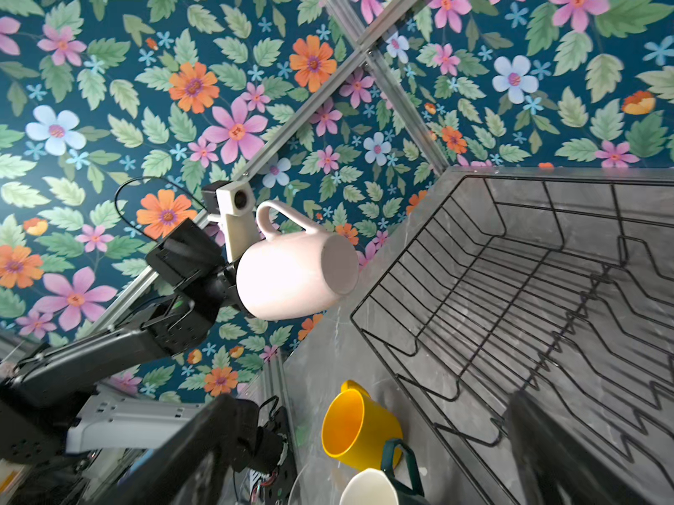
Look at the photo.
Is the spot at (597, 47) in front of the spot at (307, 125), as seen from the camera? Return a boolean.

True

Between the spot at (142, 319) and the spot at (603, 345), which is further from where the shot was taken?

spot at (142, 319)

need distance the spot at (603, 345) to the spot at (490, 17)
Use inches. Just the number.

19

